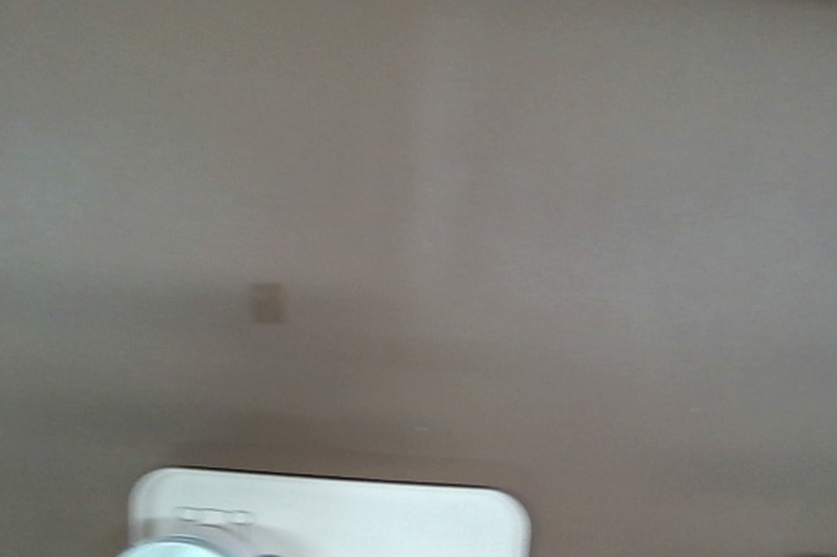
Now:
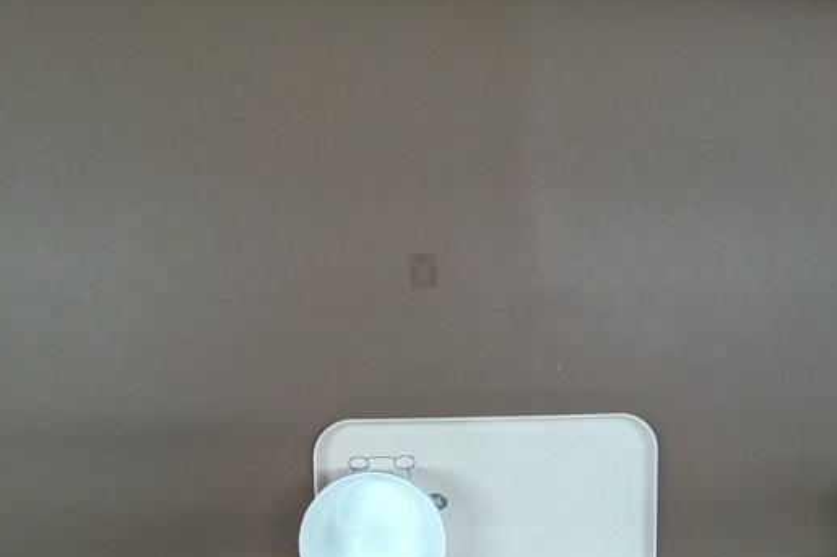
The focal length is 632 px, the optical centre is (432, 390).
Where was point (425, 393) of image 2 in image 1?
[264, 444]
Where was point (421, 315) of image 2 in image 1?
[263, 355]
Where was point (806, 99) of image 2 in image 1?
[755, 129]
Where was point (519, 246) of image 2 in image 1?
[383, 282]
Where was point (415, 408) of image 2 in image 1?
[252, 459]
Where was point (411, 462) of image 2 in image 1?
[247, 518]
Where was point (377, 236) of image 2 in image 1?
[215, 257]
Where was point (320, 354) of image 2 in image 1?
[146, 390]
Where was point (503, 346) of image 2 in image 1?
[357, 399]
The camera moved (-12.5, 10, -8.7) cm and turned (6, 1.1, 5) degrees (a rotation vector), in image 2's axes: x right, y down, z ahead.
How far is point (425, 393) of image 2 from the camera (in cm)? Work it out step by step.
In image 1: (264, 444)
Lens distortion: small
With the camera's turn undone = (264, 444) rotated by (-6, -1.1, -5) degrees = (257, 527)
Shift in x = 257 - 425 = -168 px
Pixels from centre = 257 - 432 = -175 px
Depth = (focal length * move right - pixels from centre * move ahead) / shift = (632 * (-12.5) - (-175) * (-8.7)) / (-168) = (-7900 - 1522.5) / (-168) = -9422.5 / (-168) = 56.1 cm
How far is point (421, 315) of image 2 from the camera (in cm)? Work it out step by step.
In image 1: (263, 355)
Lens distortion: small
With the camera's turn undone = (263, 355) rotated by (-6, -1.1, -5) degrees = (250, 437)
Shift in x = 250 - 421 = -171 px
Pixels from centre = 250 - 432 = -182 px
Depth = (focal length * move right - pixels from centre * move ahead) / shift = (632 * (-12.5) - (-182) * (-8.7)) / (-171) = (-7900 - 1583.4) / (-171) = -9483.4 / (-171) = 55.5 cm
